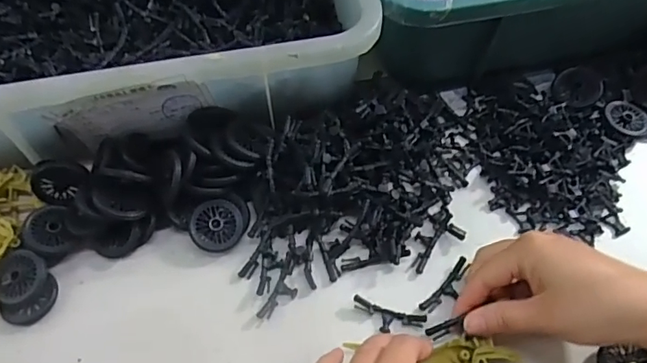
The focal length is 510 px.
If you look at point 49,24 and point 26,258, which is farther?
point 49,24

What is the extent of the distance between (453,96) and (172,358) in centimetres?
30.1

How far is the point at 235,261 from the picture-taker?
36.3cm

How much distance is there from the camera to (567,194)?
0.378 meters

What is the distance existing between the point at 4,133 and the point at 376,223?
0.261 metres

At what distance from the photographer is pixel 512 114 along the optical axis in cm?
40.8

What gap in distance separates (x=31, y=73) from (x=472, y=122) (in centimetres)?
34.7

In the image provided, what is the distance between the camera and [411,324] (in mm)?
339

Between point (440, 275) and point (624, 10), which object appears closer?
point (440, 275)

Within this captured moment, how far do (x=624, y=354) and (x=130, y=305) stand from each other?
32.1 centimetres

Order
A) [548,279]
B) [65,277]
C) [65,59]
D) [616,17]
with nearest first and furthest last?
1. [548,279]
2. [65,277]
3. [65,59]
4. [616,17]

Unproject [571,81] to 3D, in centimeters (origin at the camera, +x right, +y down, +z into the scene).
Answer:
(20.9, -8.5, 43.4)

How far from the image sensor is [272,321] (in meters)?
0.342

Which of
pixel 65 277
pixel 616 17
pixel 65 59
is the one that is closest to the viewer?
pixel 65 277

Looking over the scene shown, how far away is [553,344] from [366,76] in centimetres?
24.8

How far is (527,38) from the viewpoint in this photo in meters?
0.473

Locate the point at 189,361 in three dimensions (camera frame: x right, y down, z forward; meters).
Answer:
(-0.086, 0.116, 0.331)

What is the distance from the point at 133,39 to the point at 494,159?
11.98 inches

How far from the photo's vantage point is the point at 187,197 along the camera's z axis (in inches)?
14.29

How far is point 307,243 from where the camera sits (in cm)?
36.6

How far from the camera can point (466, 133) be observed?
16.46 inches

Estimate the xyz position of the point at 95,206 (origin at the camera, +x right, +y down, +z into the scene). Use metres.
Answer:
(-0.149, 0.016, 0.337)

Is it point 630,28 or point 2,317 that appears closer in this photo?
point 2,317
